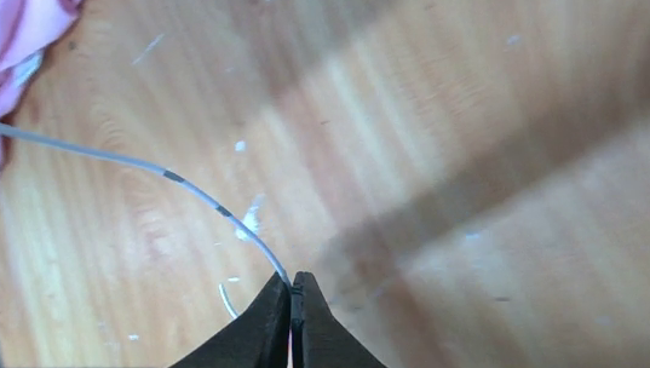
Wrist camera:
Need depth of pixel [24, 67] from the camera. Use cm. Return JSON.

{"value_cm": 27.5}

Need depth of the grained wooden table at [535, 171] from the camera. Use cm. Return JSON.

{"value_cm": 12.7}

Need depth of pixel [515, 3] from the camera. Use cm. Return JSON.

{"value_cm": 13.2}

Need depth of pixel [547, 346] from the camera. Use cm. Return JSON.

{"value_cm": 12.3}

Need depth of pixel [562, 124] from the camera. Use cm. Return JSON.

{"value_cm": 12.4}

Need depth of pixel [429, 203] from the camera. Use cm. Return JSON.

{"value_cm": 14.3}

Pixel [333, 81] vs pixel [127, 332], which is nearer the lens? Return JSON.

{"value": "pixel [333, 81]"}

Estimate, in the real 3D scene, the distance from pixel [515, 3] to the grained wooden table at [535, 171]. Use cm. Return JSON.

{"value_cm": 4.2}

